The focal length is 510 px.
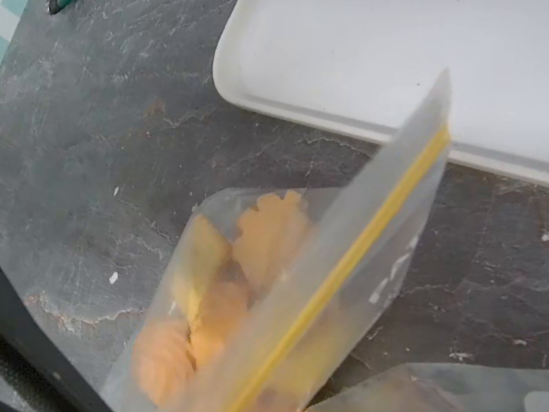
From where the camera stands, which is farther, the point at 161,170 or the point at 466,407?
the point at 161,170

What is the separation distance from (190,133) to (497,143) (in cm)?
17.2

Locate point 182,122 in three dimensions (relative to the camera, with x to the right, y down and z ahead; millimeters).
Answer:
(-61, -48, 326)

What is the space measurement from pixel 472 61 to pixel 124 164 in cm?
21.7

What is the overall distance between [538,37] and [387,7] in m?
0.070

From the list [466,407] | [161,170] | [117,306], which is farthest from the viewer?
[161,170]

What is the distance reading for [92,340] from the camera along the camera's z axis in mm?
303

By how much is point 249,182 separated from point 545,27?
13.7cm

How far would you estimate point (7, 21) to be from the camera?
0.609 meters

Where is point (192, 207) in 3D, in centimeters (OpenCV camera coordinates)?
(-4.9, 0.2, 29.5)

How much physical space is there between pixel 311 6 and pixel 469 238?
0.488 ft

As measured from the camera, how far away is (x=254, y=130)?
11.36 inches

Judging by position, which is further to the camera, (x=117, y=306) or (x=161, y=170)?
(x=161, y=170)

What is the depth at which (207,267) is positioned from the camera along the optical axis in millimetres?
263

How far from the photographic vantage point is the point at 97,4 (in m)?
0.444

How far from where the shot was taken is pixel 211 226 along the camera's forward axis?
0.893 ft

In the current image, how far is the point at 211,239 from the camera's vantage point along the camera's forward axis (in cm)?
26.9

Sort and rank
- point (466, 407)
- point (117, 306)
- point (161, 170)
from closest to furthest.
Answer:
point (466, 407) < point (117, 306) < point (161, 170)

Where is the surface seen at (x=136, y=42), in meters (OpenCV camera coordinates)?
(-0.107, -0.114, 0.387)

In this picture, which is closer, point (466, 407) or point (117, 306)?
point (466, 407)

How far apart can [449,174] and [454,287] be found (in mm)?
44

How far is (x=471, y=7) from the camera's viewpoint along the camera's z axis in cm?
24.0

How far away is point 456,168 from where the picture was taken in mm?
221
